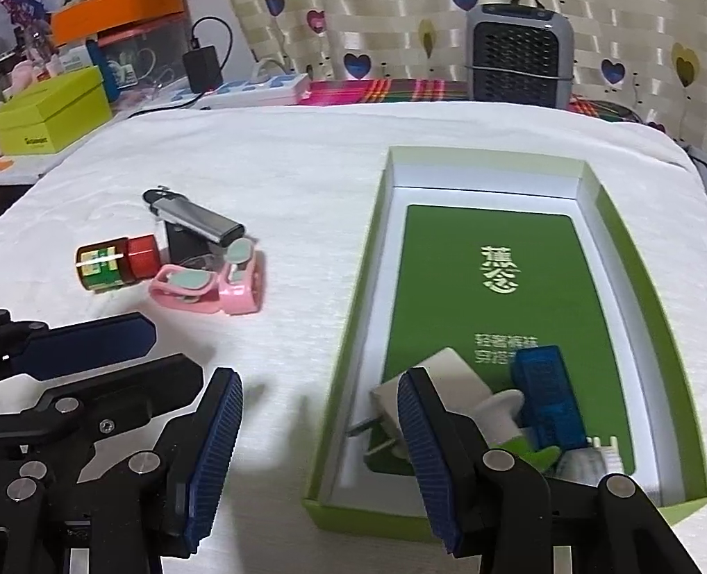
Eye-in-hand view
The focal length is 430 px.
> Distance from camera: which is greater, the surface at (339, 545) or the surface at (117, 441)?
surface at (117, 441)
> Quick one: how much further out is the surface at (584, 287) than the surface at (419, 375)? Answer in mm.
107
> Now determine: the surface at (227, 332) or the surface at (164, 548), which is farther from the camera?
surface at (227, 332)
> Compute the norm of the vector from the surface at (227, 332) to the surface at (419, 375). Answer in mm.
142
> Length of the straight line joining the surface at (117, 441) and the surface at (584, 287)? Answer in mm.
261
